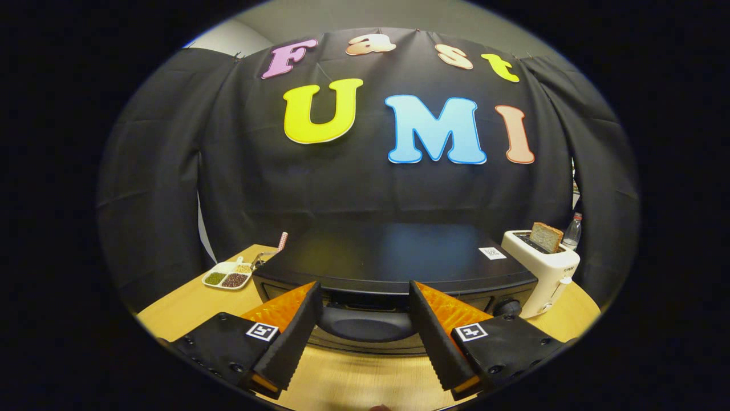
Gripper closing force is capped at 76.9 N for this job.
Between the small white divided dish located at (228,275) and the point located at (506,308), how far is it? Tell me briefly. It comes to 59.7 cm.
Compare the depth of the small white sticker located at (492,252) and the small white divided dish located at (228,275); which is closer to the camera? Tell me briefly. The small white sticker is closest.
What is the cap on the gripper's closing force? The gripper's closing force is capped at 76.9 N.
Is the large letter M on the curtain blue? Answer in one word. Yes
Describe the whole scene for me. A gripper with black and orange fingers faces a black oven-like appliance on a light wooden table. A white divided dish of food sits to the left, and a white toaster with bread and a bottle are to the right. Behind them hangs a black curtain with colorful letters spelling "Fast UMI".
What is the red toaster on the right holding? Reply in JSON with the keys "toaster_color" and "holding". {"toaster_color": "white, not red", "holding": "a slice of bread"}
